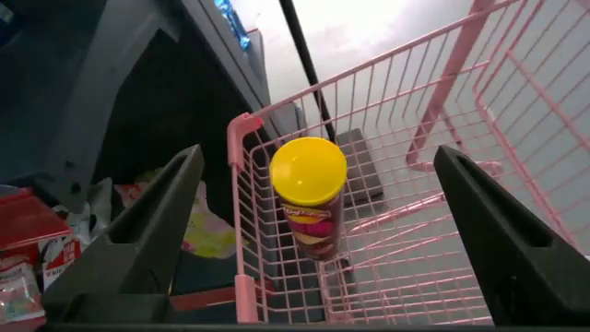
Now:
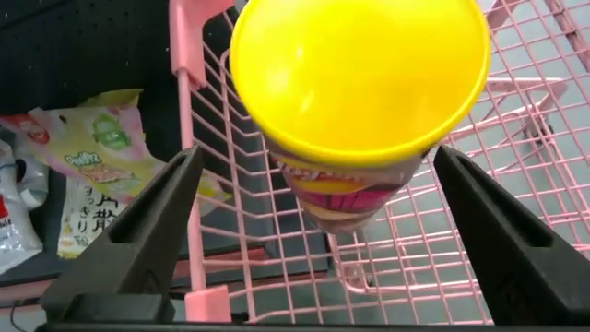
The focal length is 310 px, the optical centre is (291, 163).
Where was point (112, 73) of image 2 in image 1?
[170, 157]
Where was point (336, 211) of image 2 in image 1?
[311, 236]
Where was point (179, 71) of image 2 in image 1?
[232, 164]
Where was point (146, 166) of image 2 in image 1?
[204, 219]
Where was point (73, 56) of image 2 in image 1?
[147, 146]
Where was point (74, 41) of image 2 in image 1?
[151, 138]
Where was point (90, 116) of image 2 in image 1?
hidden
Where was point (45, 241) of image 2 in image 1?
hidden
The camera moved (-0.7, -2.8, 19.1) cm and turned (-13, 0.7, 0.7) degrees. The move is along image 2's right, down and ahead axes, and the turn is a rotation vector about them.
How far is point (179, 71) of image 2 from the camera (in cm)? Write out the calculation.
Match in image 1: (232, 164)
Lens distortion: small
With the camera's turn undone = (232, 164) rotated by (13, -0.7, -0.7) degrees = (226, 93)
Shift in x = 226 - 179 = 47 px
Pixels from centre = 226 - 291 = -65 px
Depth = (focal length * move right - pixels from centre * move ahead) / shift = (310 * (-0.7) - (-65) * 19.1) / 47 = (-217 - (-1241.5)) / 47 = 1024.5 / 47 = 21.8 cm
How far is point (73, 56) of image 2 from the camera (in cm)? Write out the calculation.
Match in image 1: (147, 146)
Lens distortion: small
With the camera's turn undone = (147, 146) rotated by (13, -0.7, -0.7) degrees = (136, 75)
Shift in x = 136 - 73 = 63 px
Pixels from centre = 136 - 291 = -155 px
Depth = (focal length * move right - pixels from centre * move ahead) / shift = (310 * (-0.7) - (-155) * 19.1) / 63 = (-217 - (-2960.5)) / 63 = 2743.5 / 63 = 43.5 cm
